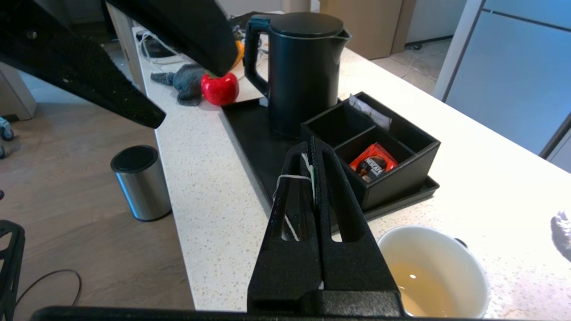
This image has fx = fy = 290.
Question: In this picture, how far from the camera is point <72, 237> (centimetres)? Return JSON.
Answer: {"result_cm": 141.6}

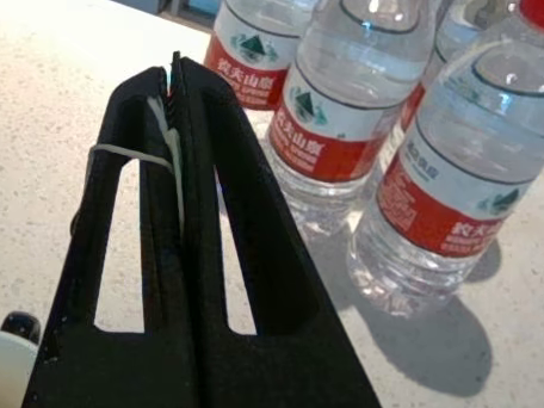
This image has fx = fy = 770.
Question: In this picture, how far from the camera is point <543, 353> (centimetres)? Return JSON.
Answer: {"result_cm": 47.7}

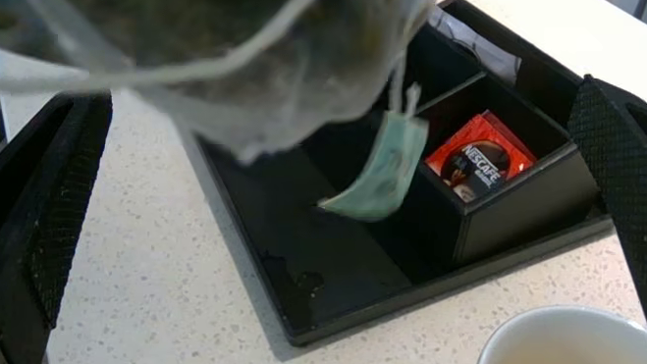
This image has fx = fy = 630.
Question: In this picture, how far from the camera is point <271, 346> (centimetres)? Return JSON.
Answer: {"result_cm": 35.9}

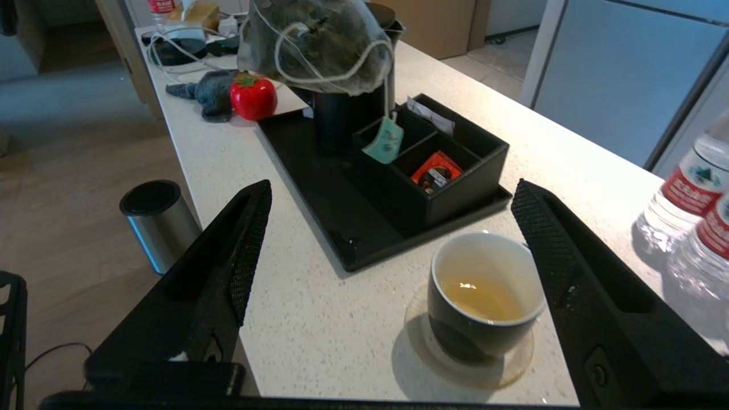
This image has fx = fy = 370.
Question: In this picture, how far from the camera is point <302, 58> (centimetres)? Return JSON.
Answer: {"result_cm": 37.7}

